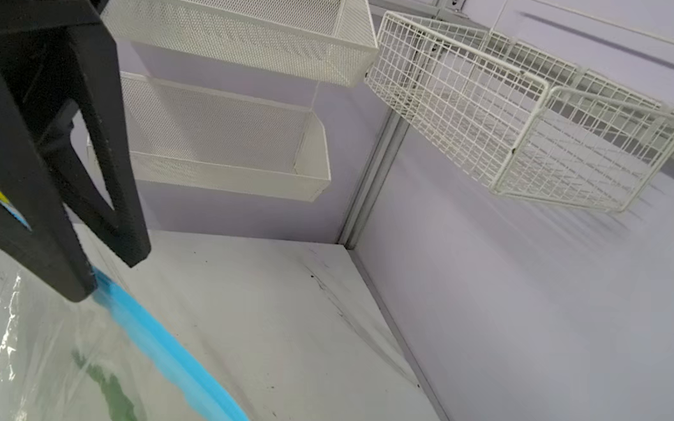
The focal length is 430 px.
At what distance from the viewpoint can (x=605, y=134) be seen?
1.568 feet

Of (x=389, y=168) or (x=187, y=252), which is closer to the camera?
(x=187, y=252)

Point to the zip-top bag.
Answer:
[21,393]

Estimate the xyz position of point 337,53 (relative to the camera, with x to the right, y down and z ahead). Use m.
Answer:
(-0.005, -0.174, 0.526)

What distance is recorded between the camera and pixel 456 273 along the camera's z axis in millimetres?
645

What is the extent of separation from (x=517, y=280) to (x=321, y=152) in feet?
0.970

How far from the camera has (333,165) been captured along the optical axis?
0.800 metres

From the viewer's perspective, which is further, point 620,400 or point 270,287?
point 270,287

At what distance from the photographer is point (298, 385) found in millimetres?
539

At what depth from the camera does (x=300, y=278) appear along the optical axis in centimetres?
71.9

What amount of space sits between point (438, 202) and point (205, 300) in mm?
377

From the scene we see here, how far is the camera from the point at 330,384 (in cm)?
56.0

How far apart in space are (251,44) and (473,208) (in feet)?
1.180

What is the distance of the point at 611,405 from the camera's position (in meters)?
0.451

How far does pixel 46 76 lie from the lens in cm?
14.7

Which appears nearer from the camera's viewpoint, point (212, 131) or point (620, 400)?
point (620, 400)

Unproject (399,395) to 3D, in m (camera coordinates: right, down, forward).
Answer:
(0.079, 0.233, 0.593)

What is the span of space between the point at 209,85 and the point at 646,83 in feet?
1.644
